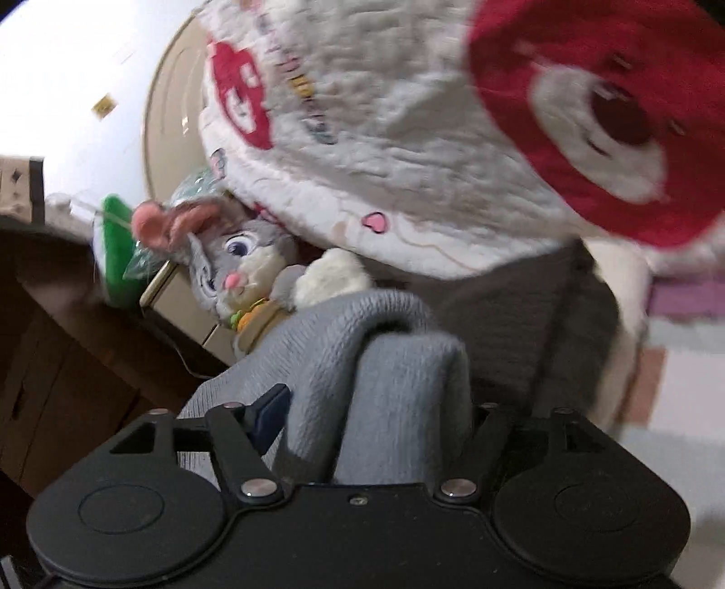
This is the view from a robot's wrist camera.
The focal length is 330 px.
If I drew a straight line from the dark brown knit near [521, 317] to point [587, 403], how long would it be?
6.2 centimetres
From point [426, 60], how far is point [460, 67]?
3.2 centimetres
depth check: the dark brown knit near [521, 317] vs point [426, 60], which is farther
point [426, 60]
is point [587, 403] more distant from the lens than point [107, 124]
no
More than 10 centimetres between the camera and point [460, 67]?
yes
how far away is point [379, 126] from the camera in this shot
33.1 centimetres
